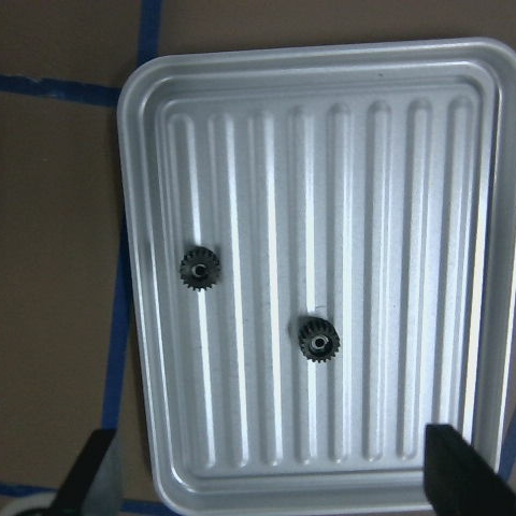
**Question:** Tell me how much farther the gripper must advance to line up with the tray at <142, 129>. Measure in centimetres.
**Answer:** 10.6 centimetres

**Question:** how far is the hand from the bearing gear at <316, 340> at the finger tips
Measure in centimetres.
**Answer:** 11.9 centimetres

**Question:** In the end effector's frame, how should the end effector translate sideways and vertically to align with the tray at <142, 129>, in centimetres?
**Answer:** Left by 5.8 centimetres and up by 11.2 centimetres

